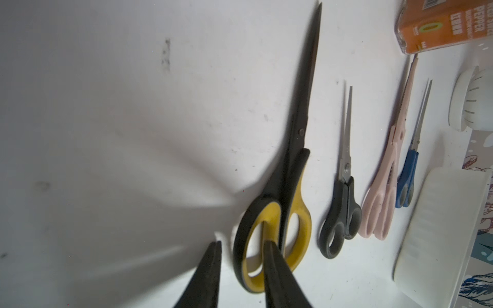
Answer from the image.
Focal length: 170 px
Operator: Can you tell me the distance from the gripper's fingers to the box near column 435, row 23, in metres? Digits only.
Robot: 0.229
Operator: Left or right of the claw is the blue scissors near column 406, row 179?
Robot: right
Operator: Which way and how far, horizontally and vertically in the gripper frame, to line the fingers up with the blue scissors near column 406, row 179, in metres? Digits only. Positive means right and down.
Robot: [0.226, 0.053]
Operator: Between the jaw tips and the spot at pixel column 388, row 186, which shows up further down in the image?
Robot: the jaw tips
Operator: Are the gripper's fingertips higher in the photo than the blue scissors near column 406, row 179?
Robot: no
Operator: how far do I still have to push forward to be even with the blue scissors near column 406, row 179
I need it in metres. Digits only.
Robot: 0.134
